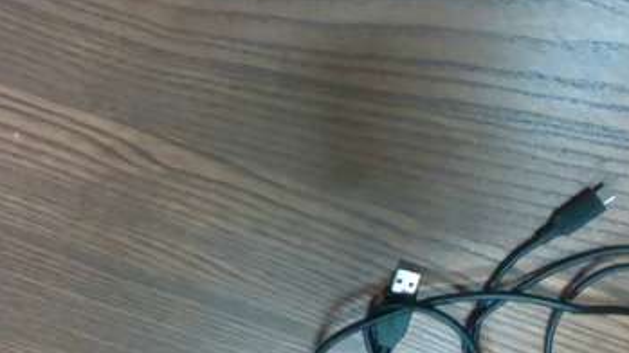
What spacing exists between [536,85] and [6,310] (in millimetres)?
302

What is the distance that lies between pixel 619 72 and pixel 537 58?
0.037 m

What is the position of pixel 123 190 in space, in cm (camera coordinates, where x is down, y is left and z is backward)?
(0.8, 9.3, -31.4)

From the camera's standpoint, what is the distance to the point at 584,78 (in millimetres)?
252

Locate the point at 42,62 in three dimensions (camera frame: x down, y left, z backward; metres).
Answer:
(-0.053, 0.126, -0.308)

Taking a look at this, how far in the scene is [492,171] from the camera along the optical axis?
0.270 m

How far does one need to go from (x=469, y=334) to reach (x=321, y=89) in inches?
5.58

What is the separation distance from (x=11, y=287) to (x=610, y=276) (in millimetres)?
313

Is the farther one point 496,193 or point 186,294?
point 186,294

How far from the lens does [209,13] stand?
0.936 feet

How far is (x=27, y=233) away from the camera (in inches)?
13.02

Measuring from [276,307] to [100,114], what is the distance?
12.8cm

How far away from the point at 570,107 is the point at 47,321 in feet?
0.966

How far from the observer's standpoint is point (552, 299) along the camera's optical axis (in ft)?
0.894

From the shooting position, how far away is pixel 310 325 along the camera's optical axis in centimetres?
30.7

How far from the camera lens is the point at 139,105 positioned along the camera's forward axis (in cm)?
30.2

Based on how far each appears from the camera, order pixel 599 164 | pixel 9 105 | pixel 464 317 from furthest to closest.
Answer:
pixel 9 105 > pixel 464 317 > pixel 599 164

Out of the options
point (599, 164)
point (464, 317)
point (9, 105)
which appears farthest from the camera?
point (9, 105)

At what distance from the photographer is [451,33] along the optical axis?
0.262 m

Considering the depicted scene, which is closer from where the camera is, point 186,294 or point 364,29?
point 364,29

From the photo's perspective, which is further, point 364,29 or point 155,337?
point 155,337

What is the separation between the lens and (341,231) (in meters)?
0.293

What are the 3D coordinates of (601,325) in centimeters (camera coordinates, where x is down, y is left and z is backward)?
(7.5, -14.5, -27.3)
